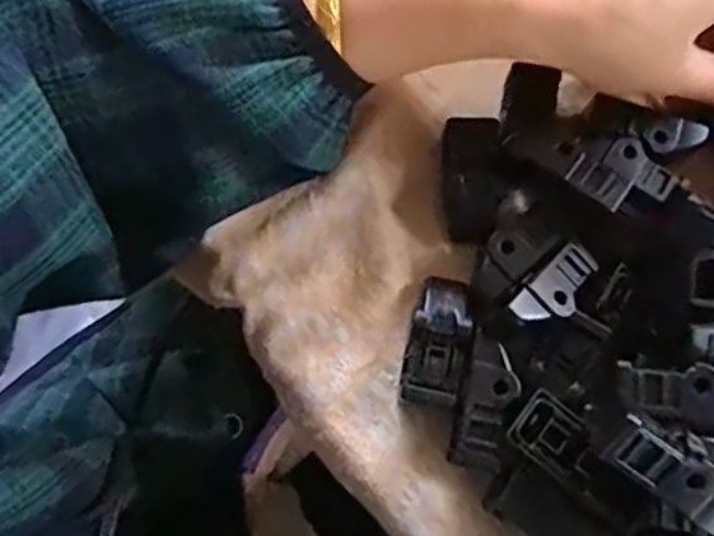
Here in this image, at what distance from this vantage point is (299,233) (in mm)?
300

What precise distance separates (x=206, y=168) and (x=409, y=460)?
0.131 meters

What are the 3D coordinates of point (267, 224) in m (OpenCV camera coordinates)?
(-0.036, -0.018, 0.301)

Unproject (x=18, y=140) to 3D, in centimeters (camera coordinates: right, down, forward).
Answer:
(-10.8, -4.1, 23.6)

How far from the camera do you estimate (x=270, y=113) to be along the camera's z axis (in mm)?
254

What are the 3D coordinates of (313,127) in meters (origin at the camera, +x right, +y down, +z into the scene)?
(-0.016, -0.051, 0.268)

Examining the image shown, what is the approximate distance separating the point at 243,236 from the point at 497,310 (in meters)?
0.104

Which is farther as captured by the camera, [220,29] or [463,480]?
[463,480]

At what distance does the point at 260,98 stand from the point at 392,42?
2.07 inches

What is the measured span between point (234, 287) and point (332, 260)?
0.131 ft

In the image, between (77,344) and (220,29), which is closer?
(220,29)

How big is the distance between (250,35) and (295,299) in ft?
0.335

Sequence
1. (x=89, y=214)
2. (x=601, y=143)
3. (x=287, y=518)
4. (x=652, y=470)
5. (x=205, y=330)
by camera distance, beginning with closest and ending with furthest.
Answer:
(x=652, y=470) → (x=89, y=214) → (x=601, y=143) → (x=287, y=518) → (x=205, y=330)

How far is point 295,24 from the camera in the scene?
0.252m

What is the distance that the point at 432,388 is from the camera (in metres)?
0.275

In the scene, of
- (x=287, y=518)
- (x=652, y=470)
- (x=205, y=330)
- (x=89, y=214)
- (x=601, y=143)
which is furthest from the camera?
(x=205, y=330)

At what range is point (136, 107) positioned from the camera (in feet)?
0.849

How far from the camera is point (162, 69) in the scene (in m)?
0.249

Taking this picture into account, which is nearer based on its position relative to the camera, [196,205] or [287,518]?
[196,205]

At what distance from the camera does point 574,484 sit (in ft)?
0.825

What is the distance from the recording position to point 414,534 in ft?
0.926

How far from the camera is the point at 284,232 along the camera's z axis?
300 mm
